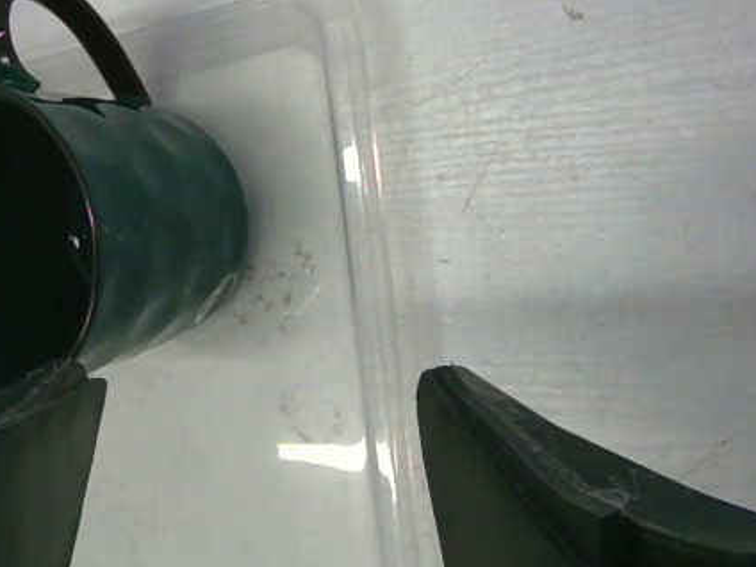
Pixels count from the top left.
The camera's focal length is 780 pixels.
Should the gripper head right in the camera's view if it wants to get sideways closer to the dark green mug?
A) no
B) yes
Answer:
A
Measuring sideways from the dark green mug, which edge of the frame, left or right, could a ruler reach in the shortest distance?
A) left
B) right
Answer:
A
